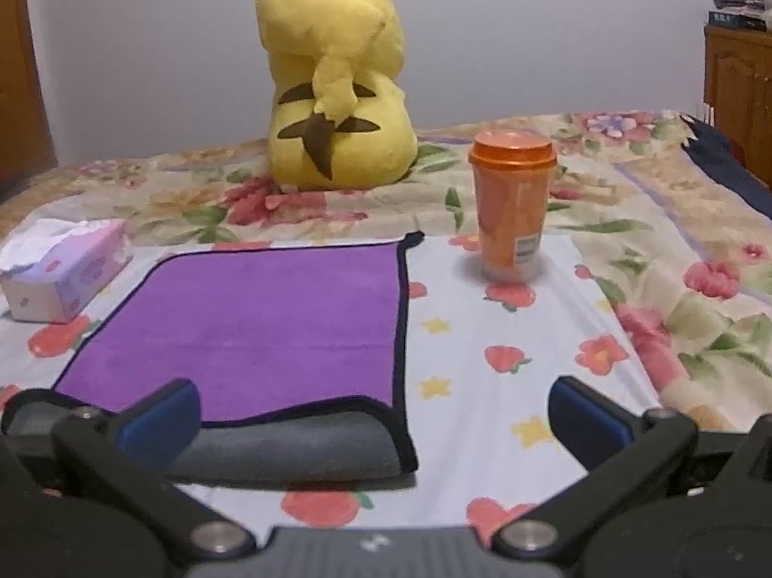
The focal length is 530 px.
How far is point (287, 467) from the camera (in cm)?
28.7
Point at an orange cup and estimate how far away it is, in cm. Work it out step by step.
Pixel: (510, 216)
Edge pixels: (513, 129), (513, 283)
Apparent size = 283 - 129 = 154 px
Physical size ≈ 14.5 cm
Distance from the camera = focal length * physical size / apparent size = 530 * 14.5 / 154 = 49.9 cm
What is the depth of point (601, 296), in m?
0.458
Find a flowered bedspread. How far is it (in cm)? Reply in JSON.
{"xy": [767, 290], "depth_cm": 45.7}
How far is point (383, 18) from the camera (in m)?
0.714
